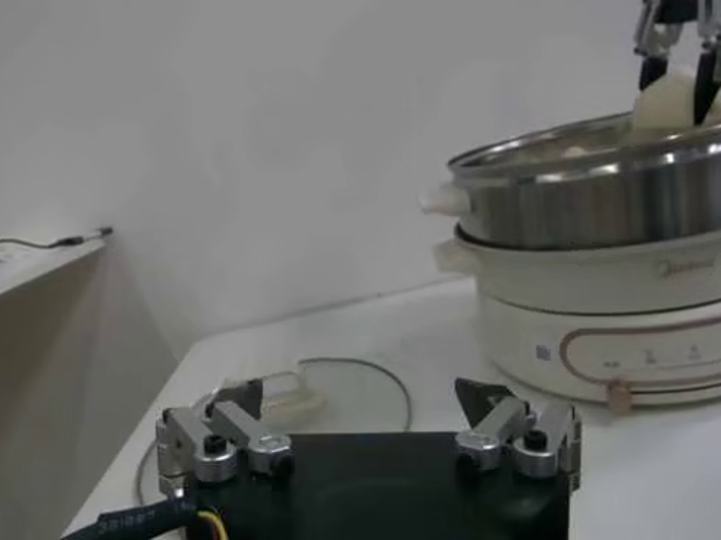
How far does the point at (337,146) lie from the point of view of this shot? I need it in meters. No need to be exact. 0.77 meters
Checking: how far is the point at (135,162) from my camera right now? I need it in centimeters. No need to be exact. 75 centimeters
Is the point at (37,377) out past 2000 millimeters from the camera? no
